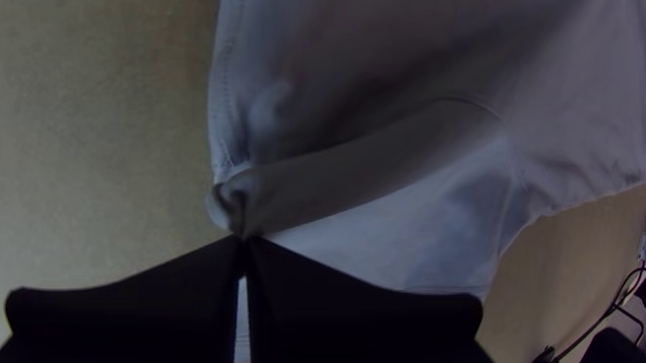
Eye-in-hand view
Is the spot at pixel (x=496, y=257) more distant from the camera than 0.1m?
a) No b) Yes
b
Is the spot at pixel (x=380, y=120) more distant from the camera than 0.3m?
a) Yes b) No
b
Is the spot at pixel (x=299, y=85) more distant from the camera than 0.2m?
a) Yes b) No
b
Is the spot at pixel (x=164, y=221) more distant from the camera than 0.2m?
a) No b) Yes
a
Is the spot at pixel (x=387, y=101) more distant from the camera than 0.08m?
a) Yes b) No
a
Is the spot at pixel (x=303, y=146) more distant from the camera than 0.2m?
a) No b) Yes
a
